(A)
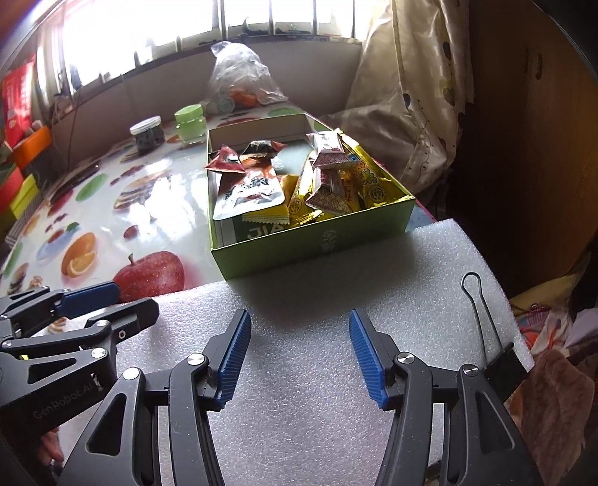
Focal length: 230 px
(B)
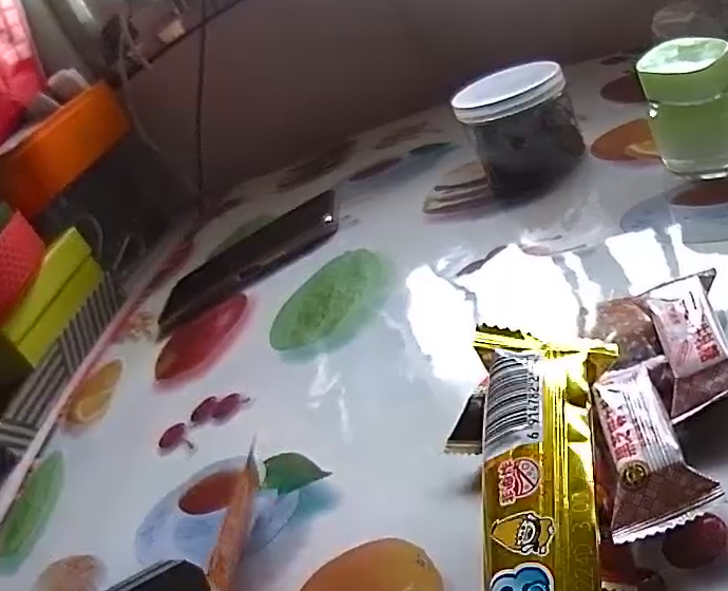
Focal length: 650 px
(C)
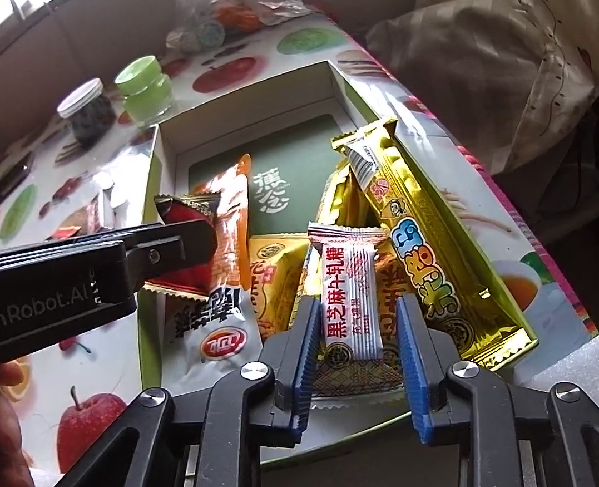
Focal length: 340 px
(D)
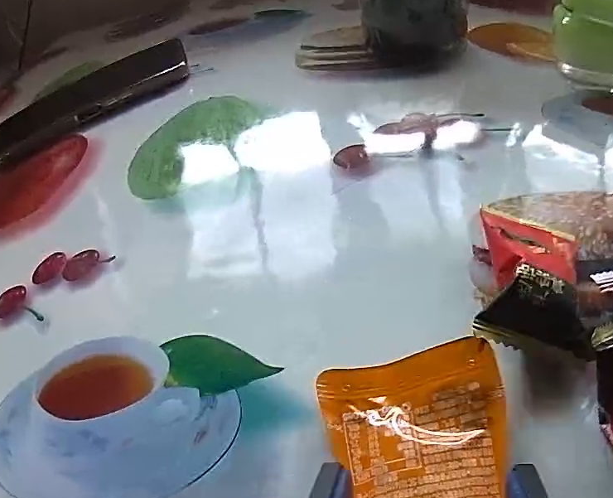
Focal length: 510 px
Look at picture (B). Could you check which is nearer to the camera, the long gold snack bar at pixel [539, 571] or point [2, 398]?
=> The long gold snack bar at pixel [539, 571].
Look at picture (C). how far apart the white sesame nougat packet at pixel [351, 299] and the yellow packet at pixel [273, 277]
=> Approximately 4.8 cm.
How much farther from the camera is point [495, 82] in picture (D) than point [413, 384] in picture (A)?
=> 20.2 cm.
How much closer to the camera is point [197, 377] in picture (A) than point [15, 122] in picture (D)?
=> 27.2 cm.
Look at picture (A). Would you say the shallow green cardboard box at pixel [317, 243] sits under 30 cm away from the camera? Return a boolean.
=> True
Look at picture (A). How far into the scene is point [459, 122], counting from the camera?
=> Approximately 43.0 cm.
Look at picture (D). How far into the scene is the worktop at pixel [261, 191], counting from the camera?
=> Approximately 22.1 cm.
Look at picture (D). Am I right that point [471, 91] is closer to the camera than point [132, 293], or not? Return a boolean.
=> False
